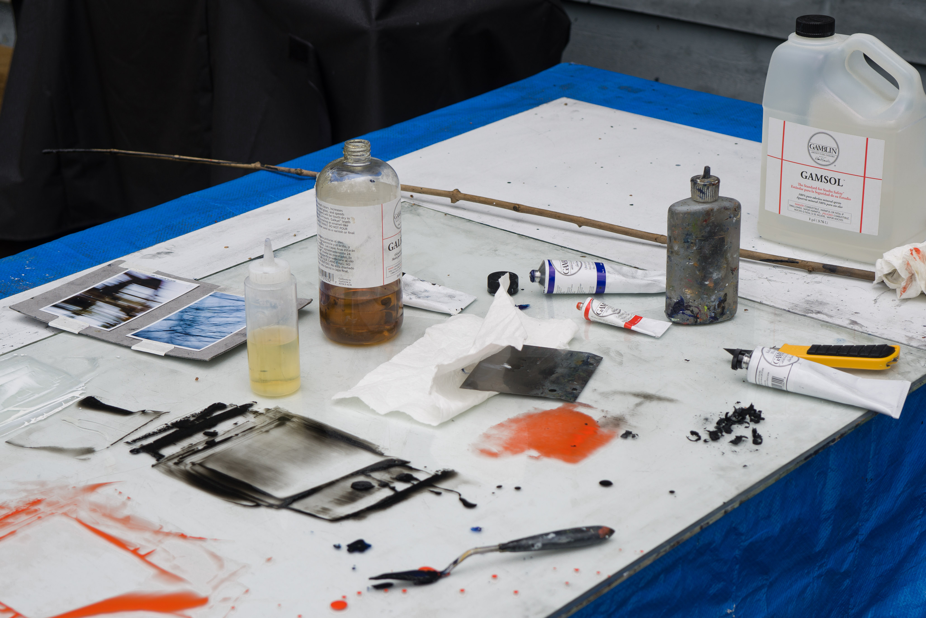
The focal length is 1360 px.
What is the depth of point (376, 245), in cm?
136.2
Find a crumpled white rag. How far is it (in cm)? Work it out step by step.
Pixel: (450, 355)
Endpoints: (331, 397), (570, 320)
Span in pixels = sqrt((570 - 331)**2 + (397 - 320)**2) = 251 px
Real span ~ 25.0 cm
Distance from the camera = focal length * real span / span in pixels = 1360 * 25.0 / 251 = 135.5 cm
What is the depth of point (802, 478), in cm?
126.7
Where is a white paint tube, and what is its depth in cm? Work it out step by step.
Pixel: (820, 381)
Endpoints: (733, 358), (905, 399)
Span in pixels = sqrt((905 - 733)**2 + (399 - 358)**2) = 177 px
Real span ~ 17.3 cm
Distance from the camera = focal length * real span / span in pixels = 1360 * 17.3 / 177 = 132.9 cm
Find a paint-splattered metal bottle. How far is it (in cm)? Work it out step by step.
Pixel: (703, 254)
Endpoints: (697, 322), (708, 167)
Span in pixels = sqrt((708 - 697)**2 + (322 - 167)**2) = 155 px
Real span ~ 16.4 cm
Distance from the camera = focal length * real span / span in pixels = 1360 * 16.4 / 155 = 143.9 cm
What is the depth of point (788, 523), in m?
1.278
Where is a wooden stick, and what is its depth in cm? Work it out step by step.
Pixel: (497, 204)
Endpoints: (53, 148), (870, 271)
Span in pixels = sqrt((870 - 53)**2 + (271 - 148)**2) = 826 px
Real span ~ 100.3 cm
Distance from the camera = focal length * real span / span in pixels = 1360 * 100.3 / 826 = 165.1 cm
